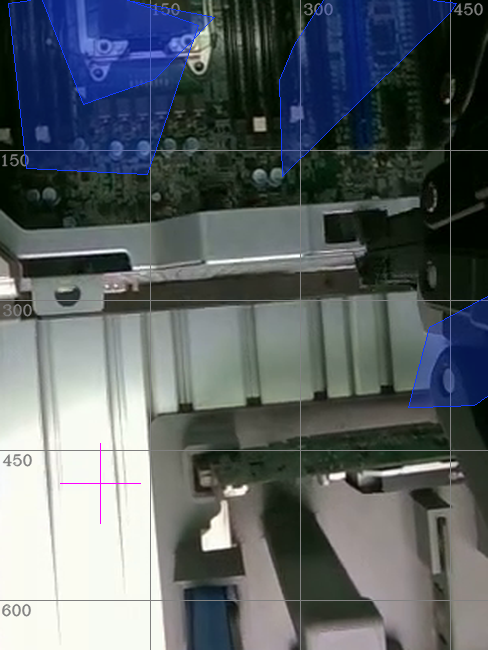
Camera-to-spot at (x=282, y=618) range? 0.38 m
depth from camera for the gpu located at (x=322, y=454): 0.32 m
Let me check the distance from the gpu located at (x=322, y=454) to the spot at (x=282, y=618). 0.12 m
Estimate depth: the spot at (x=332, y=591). 0.26 m
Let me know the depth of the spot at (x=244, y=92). 0.35 m
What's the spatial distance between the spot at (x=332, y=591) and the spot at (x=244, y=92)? 0.25 m
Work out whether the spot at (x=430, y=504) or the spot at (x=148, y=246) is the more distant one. The spot at (x=430, y=504)
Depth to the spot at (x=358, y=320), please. 0.38 m
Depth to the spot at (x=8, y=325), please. 0.36 m
